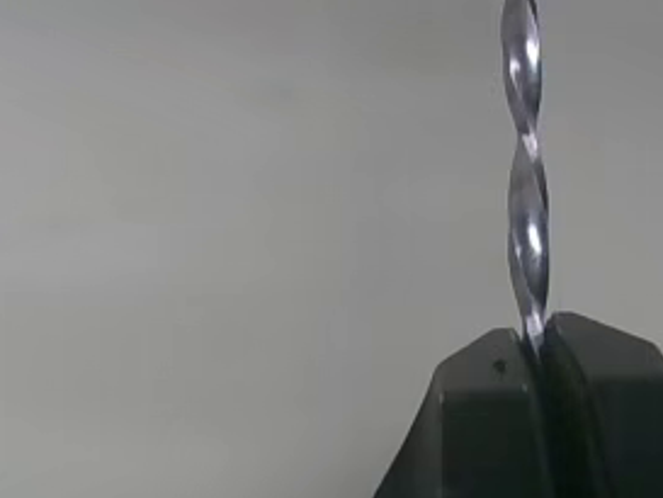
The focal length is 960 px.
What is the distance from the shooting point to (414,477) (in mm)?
69

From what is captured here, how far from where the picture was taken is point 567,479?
73mm

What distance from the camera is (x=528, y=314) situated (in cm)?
9.8

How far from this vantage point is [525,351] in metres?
0.088

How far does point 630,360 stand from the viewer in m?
0.076
